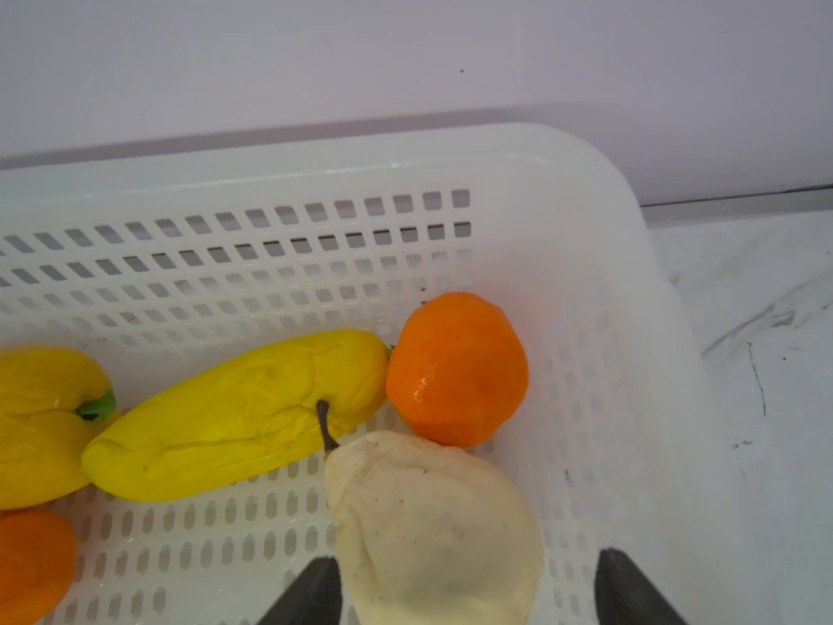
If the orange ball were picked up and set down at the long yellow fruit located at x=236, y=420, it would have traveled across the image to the left.
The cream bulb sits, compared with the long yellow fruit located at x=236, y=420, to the right in the photo.
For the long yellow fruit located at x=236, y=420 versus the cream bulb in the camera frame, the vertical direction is up.
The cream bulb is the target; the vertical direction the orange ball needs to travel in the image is down.
